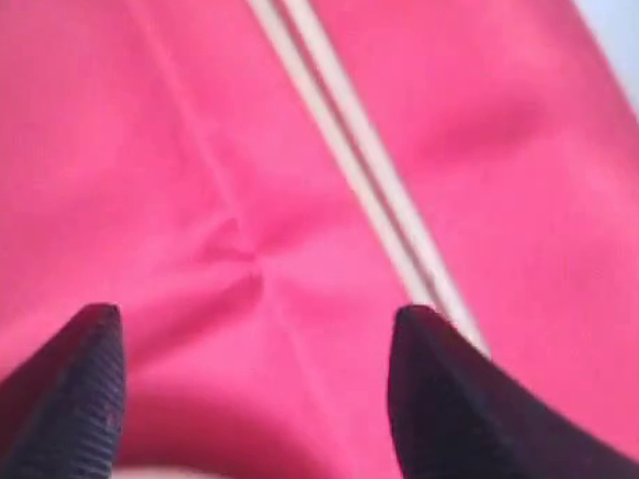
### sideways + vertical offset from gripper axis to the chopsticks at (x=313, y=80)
right by 18 mm and up by 23 mm

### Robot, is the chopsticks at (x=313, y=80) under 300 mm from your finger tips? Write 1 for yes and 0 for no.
1

